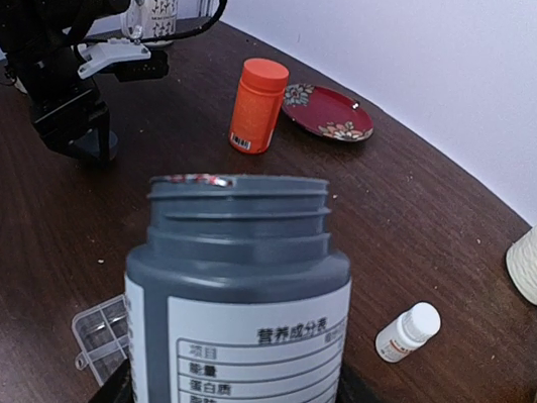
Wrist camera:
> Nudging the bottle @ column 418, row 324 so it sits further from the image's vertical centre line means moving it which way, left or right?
Right
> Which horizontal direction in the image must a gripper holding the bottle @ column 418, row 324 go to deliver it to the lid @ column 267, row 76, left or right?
Left
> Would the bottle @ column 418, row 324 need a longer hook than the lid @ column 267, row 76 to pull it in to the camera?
No
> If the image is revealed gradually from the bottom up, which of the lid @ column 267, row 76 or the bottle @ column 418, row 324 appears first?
The bottle
